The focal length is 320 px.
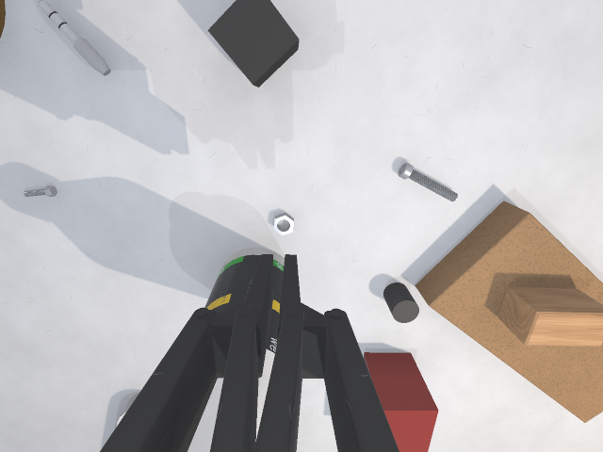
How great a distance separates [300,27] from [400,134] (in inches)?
4.19

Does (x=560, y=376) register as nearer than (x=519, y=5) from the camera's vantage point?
No

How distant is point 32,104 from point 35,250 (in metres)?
0.123

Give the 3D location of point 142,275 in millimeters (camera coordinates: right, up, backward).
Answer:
(-144, -45, -286)

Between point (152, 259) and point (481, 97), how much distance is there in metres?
0.300

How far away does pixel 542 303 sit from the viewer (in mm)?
239

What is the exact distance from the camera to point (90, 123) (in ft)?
0.782

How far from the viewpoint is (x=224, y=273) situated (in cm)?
25.0

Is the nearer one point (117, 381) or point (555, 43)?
point (555, 43)

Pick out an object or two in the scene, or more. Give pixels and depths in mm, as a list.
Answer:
- plug [76,40]: 212 mm
- cylinder [400,302]: 270 mm
- cube [255,38]: 188 mm
- block [552,316]: 230 mm
- nut [286,229]: 269 mm
- bolt [426,182]: 253 mm

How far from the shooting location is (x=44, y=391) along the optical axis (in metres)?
0.332

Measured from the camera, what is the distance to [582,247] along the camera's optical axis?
0.289m

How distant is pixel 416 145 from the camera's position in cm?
25.1

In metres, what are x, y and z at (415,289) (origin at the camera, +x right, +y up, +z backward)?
(0.108, -0.060, -0.300)

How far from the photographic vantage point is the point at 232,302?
20.2 centimetres

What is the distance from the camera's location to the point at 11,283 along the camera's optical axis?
0.936 feet

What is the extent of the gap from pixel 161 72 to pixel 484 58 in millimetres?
234

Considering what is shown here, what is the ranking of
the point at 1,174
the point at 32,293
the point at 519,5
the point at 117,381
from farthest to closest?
the point at 117,381, the point at 32,293, the point at 1,174, the point at 519,5
